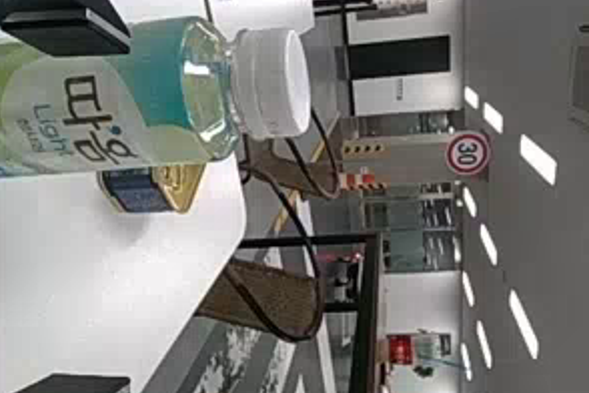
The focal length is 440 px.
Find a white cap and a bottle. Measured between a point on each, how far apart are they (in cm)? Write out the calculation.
White cap: pixel (271, 87), depth ≈ 17.3 cm
Bottle: pixel (155, 107), depth ≈ 16.0 cm
Offset across the image ≈ 4.3 cm
Depth offset = 17.3 - 16.0 = 1.3 cm
Distance = √(offset across the image² + depth offset²) = √(4.3² + 1.3²) = 4.5 cm
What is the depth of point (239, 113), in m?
0.179
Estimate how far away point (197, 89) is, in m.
0.163
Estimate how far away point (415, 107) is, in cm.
839.0
